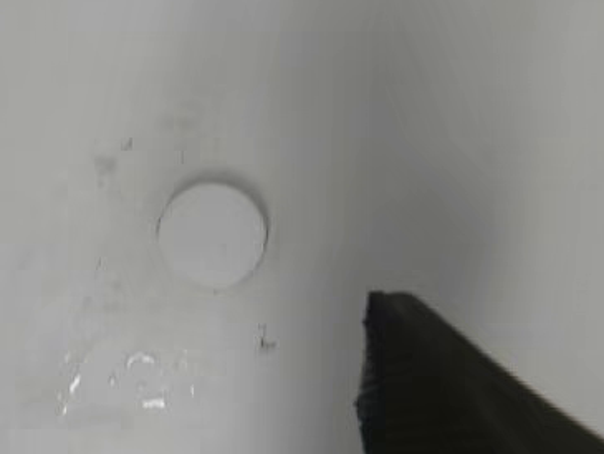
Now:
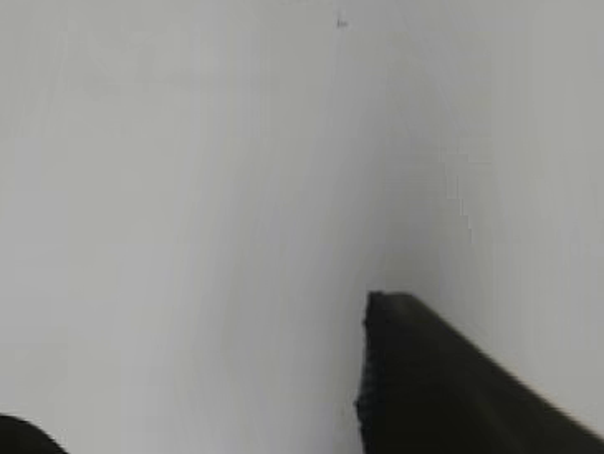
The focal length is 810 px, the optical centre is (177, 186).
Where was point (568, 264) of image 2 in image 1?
out of view
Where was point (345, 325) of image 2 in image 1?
out of view
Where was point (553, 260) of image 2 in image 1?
out of view
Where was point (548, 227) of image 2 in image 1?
out of view
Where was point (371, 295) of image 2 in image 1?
on the gripper
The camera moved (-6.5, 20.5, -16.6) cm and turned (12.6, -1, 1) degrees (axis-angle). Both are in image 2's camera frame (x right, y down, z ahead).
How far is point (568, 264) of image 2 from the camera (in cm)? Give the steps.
Same point in image 1: out of view, so can't triangulate
Estimated depth: about 39.4 cm
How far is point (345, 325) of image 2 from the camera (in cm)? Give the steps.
Same point in image 1: out of view, so can't triangulate
Estimated depth: about 39.7 cm
